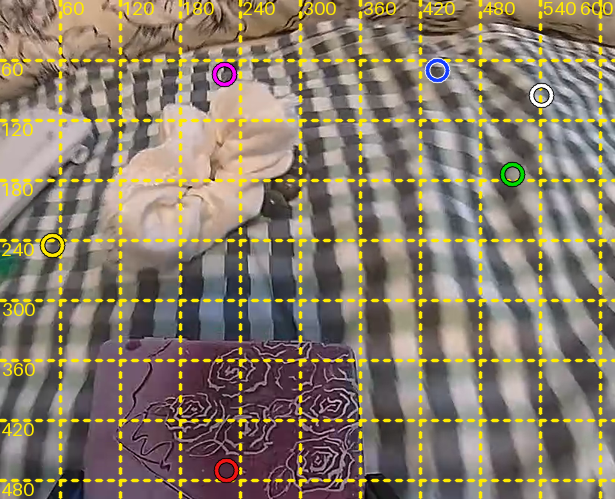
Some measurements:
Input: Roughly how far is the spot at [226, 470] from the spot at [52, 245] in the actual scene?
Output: Approx. 16.1 cm.
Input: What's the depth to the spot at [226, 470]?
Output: Approx. 9.5 cm.
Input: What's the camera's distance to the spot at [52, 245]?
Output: Approx. 20.3 cm.
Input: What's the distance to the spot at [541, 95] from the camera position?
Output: Approx. 23.2 cm.
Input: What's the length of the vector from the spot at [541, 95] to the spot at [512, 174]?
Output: Approx. 7.1 cm.
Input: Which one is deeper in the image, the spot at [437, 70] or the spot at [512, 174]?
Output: The spot at [437, 70].
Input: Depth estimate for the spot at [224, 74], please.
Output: Approx. 26.6 cm.
